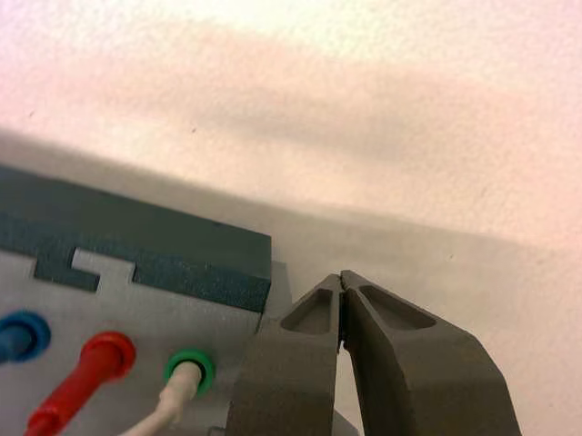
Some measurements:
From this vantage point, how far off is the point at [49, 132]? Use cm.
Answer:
18.5 centimetres
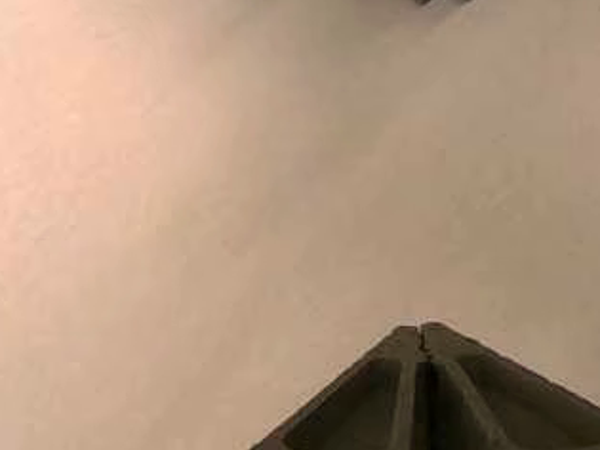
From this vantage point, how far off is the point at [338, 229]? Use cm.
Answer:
31.2 centimetres
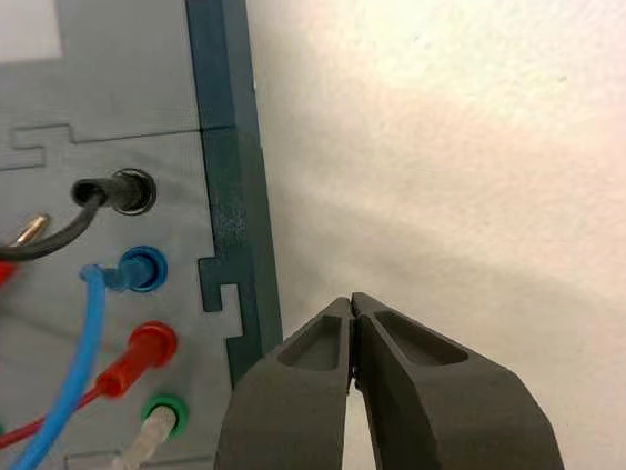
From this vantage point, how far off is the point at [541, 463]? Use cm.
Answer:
7.0 centimetres
